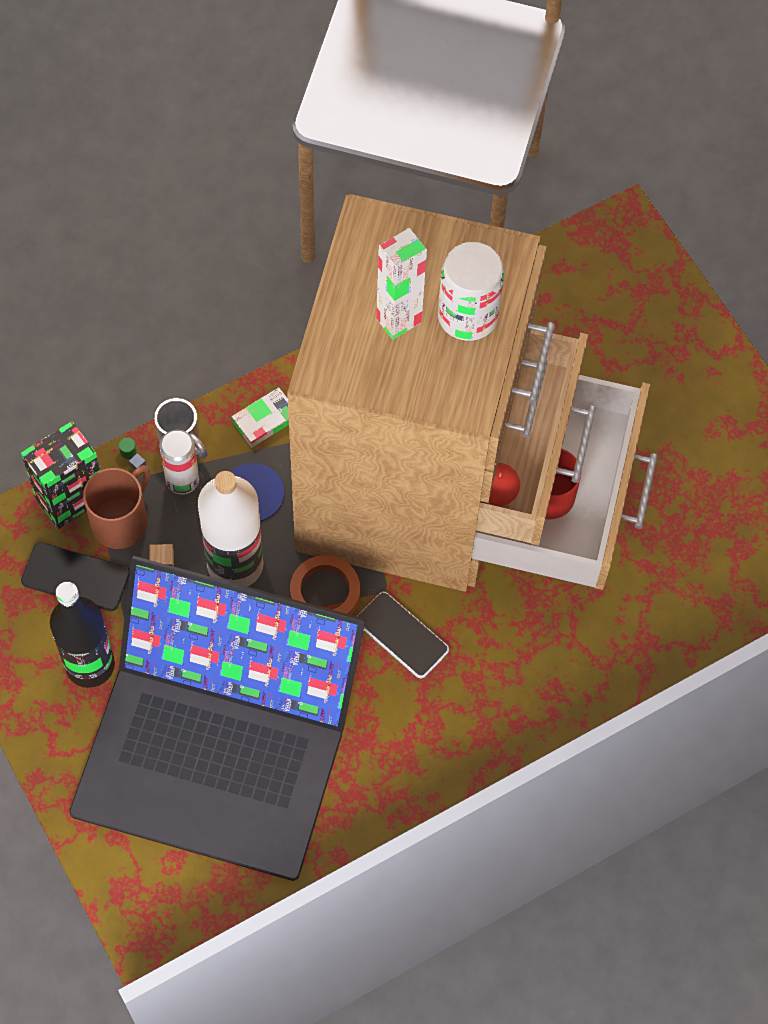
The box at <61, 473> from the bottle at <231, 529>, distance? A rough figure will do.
0.3 metres.
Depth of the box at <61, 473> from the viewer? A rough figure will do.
3.2 metres.
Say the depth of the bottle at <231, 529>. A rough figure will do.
3.1 metres.
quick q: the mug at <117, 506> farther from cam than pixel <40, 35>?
No.
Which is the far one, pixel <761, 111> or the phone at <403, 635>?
Pixel <761, 111>.
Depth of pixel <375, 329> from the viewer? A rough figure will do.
2.8 metres.
